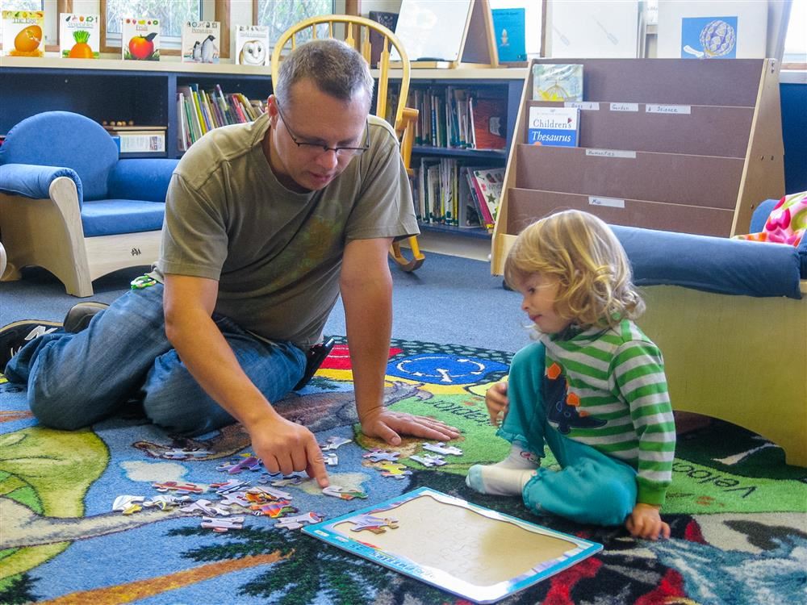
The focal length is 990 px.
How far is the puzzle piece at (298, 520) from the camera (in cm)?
170.6
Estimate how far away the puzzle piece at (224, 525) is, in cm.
168.5
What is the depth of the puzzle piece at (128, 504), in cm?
176.2
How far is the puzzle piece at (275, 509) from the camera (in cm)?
175.1
